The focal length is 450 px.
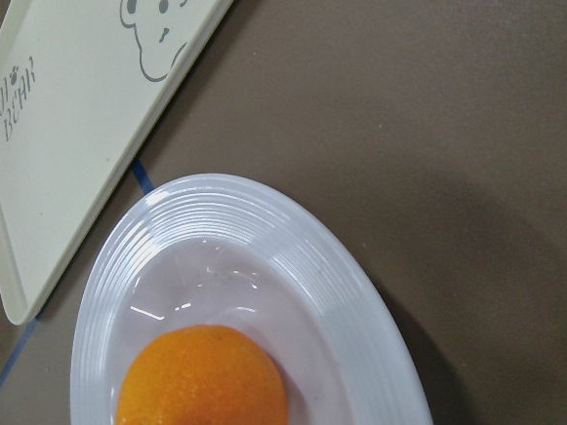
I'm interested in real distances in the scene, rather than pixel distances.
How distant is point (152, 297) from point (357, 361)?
12.7cm

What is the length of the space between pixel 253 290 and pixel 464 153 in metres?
0.106

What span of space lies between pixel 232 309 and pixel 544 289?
0.130 meters

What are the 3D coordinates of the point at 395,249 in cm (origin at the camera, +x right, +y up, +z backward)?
(4.4, -1.4, -17.7)

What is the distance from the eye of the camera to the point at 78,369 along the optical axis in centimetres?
26.2

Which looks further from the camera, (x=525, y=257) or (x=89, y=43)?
(x=89, y=43)

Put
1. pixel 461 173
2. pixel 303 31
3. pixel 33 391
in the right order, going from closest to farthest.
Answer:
1. pixel 461 173
2. pixel 303 31
3. pixel 33 391

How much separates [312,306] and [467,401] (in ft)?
0.207

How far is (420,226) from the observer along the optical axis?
17.1cm

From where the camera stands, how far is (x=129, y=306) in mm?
244

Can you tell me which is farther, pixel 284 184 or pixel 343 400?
pixel 284 184

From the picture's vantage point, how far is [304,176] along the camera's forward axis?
0.208m

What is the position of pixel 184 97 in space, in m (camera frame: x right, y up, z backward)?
(-0.059, 0.068, -0.269)

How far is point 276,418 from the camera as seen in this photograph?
18.0 cm

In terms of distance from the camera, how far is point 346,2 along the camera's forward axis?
0.651 feet

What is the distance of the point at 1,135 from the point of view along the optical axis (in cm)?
45.6

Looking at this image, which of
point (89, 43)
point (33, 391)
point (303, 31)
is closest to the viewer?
point (303, 31)

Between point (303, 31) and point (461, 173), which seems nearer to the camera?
point (461, 173)

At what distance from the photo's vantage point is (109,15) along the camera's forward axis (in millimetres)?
329

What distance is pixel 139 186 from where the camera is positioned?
11.60 inches

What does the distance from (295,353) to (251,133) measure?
111 mm

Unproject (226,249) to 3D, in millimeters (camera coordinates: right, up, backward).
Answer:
(-25, -16, -199)

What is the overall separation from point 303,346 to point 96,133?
9.27 inches
